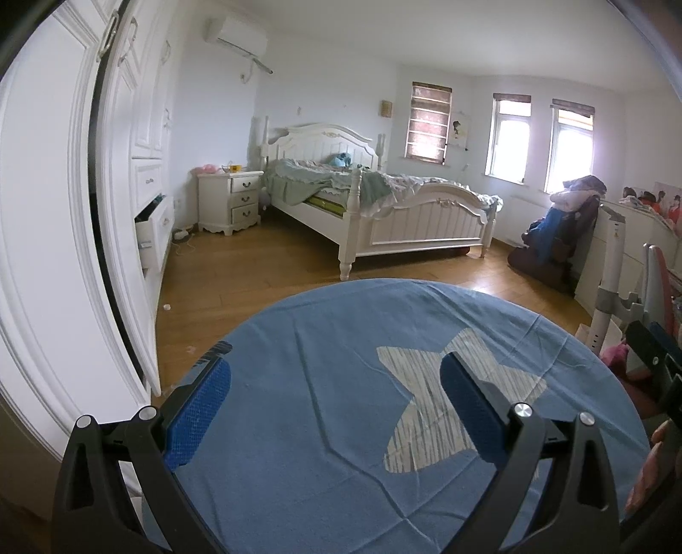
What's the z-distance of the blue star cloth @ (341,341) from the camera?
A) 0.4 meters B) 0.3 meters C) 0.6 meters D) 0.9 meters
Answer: B
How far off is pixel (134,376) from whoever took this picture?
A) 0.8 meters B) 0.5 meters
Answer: B
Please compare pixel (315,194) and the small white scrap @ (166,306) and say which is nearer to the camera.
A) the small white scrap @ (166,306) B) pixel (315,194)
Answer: A
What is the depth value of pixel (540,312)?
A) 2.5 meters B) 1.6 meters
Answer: B
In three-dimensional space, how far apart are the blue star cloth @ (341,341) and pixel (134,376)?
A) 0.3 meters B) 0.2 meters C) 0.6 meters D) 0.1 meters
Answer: C
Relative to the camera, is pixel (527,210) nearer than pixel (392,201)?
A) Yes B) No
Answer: B
